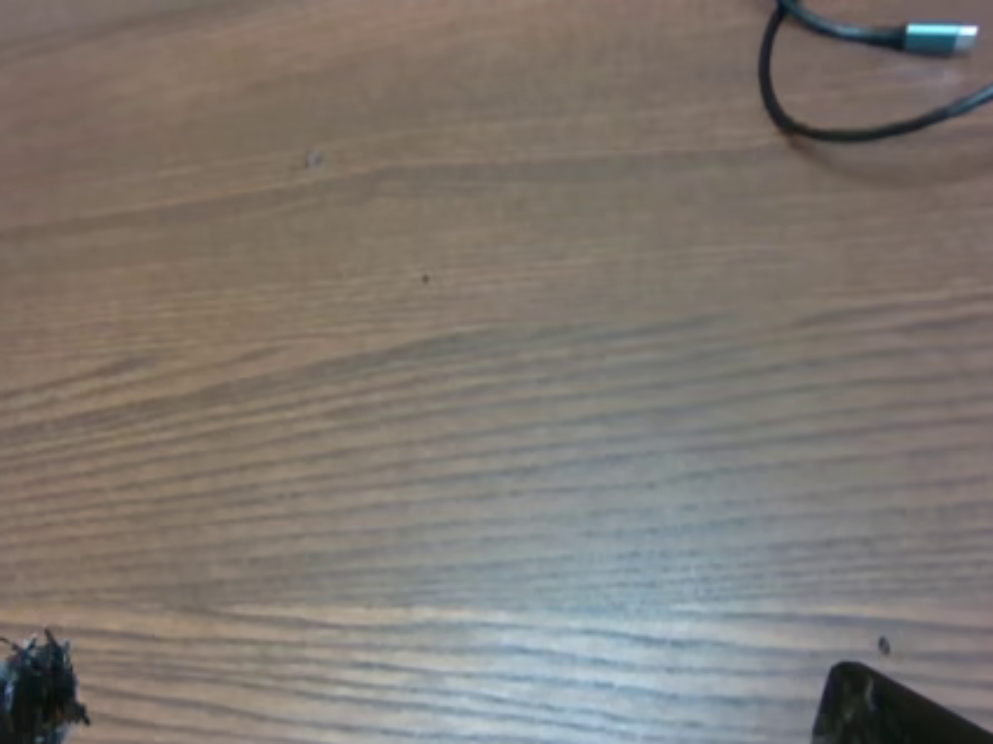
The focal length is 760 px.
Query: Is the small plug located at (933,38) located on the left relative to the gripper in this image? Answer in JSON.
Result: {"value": false}
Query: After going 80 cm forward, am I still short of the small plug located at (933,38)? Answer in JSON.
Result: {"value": false}
